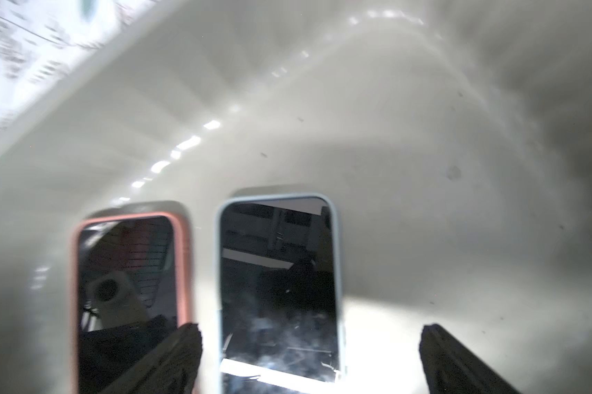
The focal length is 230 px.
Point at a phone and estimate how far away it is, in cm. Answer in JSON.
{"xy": [282, 366], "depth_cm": 13.8}
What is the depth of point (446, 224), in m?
0.13
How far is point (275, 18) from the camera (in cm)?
12.3
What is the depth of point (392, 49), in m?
0.14
